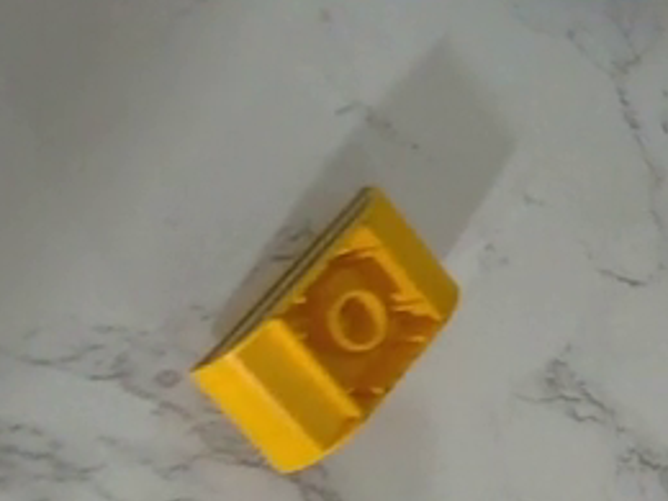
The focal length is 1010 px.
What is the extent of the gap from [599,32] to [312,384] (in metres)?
0.147

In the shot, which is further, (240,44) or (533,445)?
(533,445)

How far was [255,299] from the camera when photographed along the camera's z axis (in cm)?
23.1

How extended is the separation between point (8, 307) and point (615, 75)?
0.607 feet

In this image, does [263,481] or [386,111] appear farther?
[386,111]

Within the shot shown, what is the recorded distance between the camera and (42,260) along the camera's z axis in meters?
0.208

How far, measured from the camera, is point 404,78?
0.259 metres

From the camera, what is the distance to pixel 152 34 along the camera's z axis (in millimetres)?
227

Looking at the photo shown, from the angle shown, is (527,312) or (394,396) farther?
(527,312)

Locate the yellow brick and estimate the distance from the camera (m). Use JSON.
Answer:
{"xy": [330, 332], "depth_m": 0.215}

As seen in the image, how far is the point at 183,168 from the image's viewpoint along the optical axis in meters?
0.226

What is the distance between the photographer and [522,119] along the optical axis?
0.910 feet

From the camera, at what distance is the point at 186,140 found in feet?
0.746

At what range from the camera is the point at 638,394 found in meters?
0.286

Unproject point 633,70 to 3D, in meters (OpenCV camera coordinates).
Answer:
(0.087, -0.052, 0.301)

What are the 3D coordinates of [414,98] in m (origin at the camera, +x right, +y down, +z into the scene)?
(0.020, -0.038, 0.260)

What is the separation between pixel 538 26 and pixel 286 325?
0.414 feet

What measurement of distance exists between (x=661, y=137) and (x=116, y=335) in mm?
177
